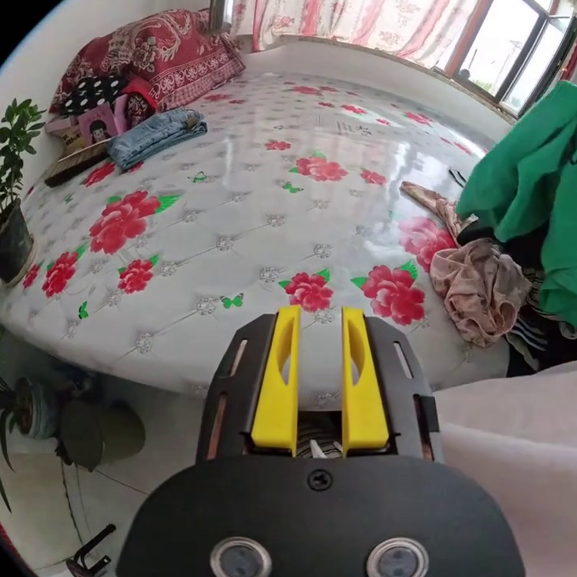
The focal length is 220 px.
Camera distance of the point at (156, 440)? 97.0 centimeters
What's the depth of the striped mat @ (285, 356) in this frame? not in view
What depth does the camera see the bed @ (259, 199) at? 55.5 centimeters
